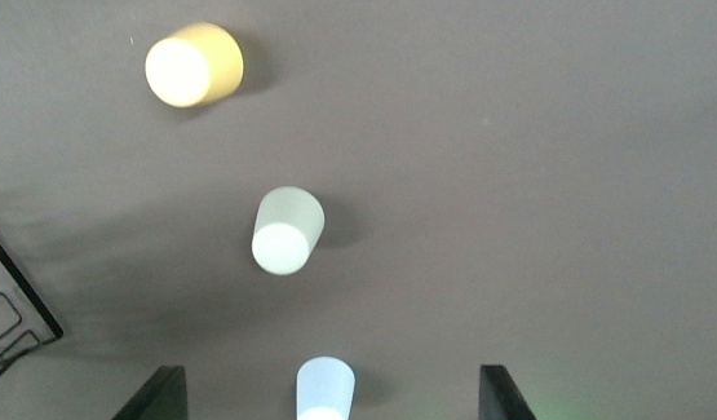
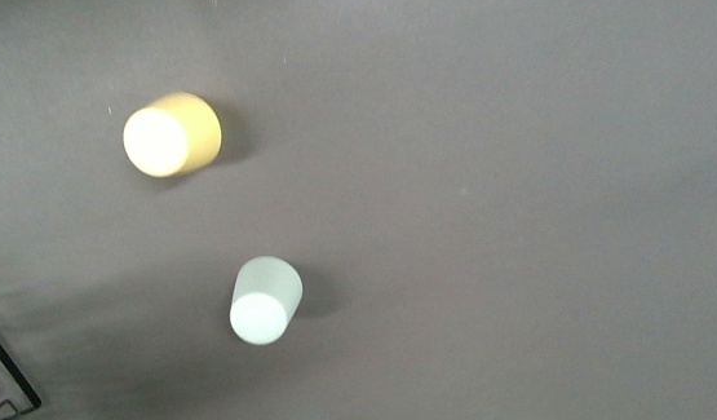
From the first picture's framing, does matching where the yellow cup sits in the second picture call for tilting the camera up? yes
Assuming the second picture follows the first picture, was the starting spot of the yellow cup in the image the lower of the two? no
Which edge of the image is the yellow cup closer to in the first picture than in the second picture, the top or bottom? top
